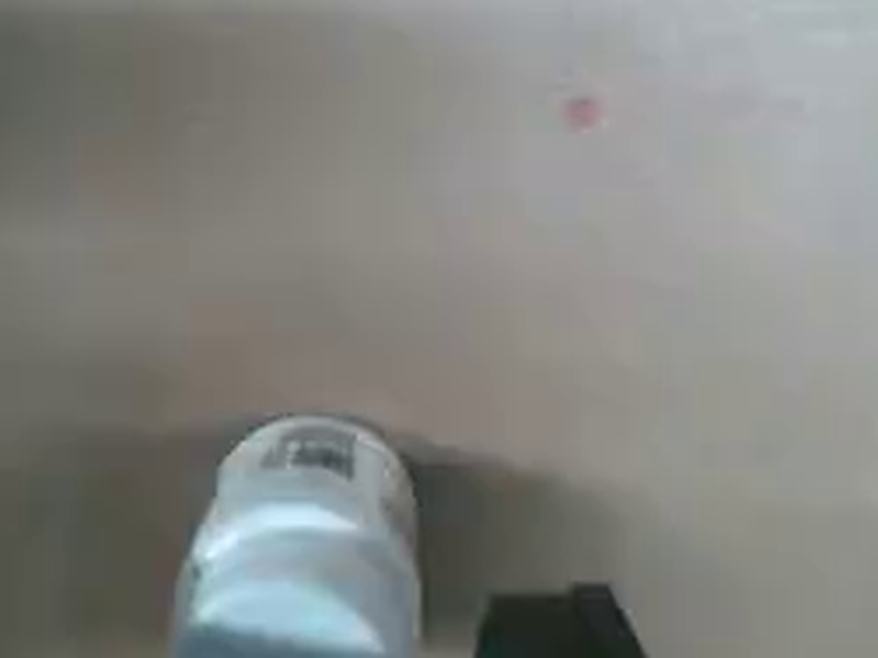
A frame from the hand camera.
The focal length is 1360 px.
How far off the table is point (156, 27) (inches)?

0.0 inches

